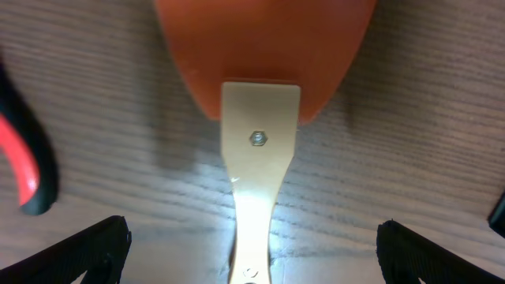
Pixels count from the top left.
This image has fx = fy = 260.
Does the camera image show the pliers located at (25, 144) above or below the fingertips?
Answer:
above
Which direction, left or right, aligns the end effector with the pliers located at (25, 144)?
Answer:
left
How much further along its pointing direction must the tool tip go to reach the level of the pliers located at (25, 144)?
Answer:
0.04 metres
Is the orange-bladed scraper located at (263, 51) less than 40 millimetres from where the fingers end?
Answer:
no
